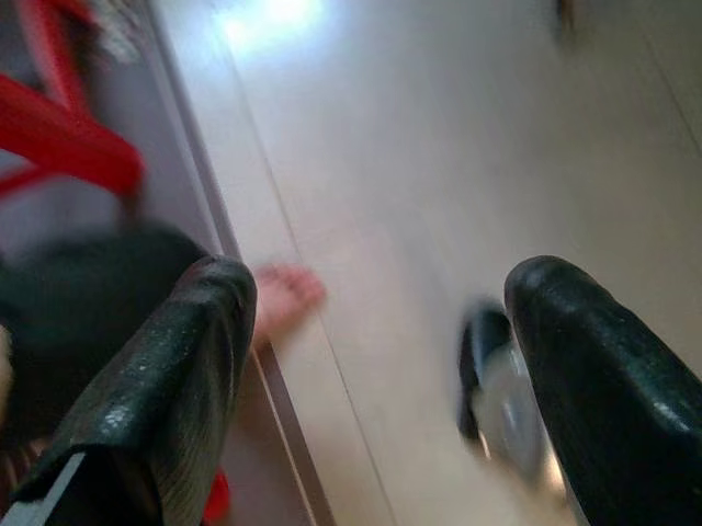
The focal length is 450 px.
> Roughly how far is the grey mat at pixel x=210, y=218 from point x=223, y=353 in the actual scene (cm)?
The actual distance between the grey mat at pixel x=210, y=218 and point x=223, y=353 is close to 63.0 centimetres.
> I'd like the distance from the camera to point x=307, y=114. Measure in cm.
The camera is separated from point x=307, y=114 by 66.1 centimetres.
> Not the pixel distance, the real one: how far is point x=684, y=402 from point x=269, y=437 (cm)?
Taking depth into account, point x=684, y=402 and point x=269, y=437 are 60.6 centimetres apart.
